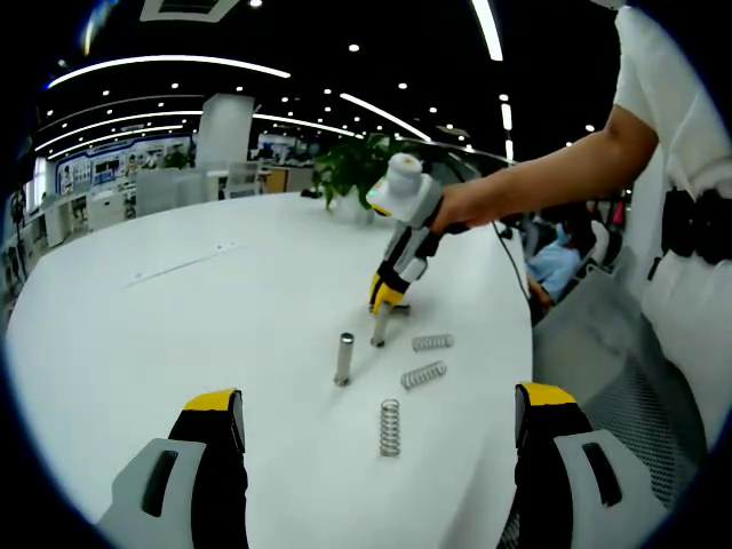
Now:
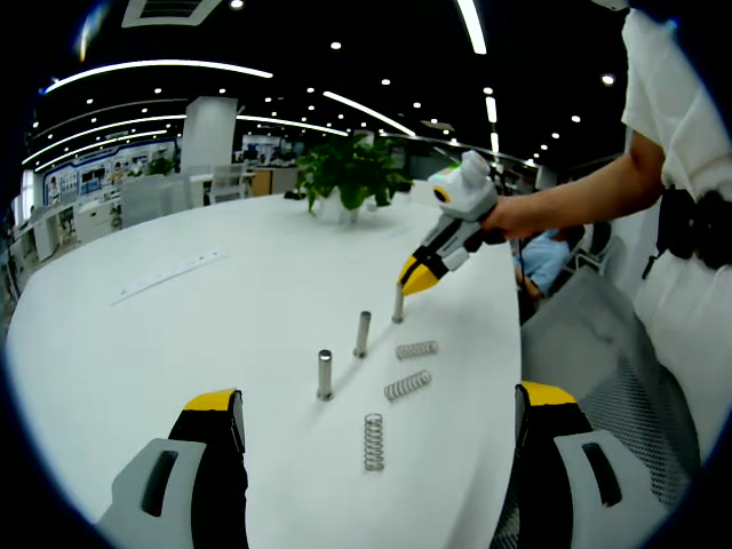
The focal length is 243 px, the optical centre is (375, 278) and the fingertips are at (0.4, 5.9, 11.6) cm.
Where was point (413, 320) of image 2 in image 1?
[429, 314]
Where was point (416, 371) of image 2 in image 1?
[432, 361]
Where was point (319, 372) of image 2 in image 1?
[339, 355]
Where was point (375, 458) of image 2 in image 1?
[391, 443]
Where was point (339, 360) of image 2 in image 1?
[356, 349]
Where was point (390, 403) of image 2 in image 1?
[407, 391]
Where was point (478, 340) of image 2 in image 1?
[491, 335]
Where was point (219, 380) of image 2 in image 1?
[229, 372]
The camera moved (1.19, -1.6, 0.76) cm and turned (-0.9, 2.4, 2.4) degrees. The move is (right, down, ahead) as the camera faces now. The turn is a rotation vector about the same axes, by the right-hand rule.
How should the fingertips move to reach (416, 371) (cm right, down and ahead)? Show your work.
Match in image 1: (432, 361)
Lens distortion: small
Without the rotation = (432, 361) rotated by (0.9, -2.4, -2.4) degrees = (424, 354)
Parallax in y = 354 - 371 = -17 px
Pixels from centre = 354 - 278 = 76 px
Depth = (focal length * move down - pixels from centre * move ahead) / parallax = (243 * (-1.6) - 76 * 0.76) / (-17) = (-388.8 - 57.76) / (-17) = -446.56 / (-17) = 26.3 cm
Right of the camera: about 4.8 cm
Down from the camera: about 10.7 cm
From the fingertips = (right, down, depth) - fingertips = (4.8, 10.7, 26.3) - (0.4, 5.9, 11.6) = (4.4, 4.8, 14.7) cm
Between the fingers? no
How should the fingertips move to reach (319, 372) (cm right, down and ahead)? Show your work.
Match in image 1: (339, 355)
Lens distortion: too large to triangulate
Estimated depth: about 19.6 cm
Right of the camera: about -4.8 cm
Down from the camera: about 8.2 cm
From the fingertips = (right, down, depth) - fingertips = (-4.8, 8.2, 19.6) - (0.4, 5.9, 11.6) = (-5.2, 2.3, 8.0) cm
Between the fingers? no
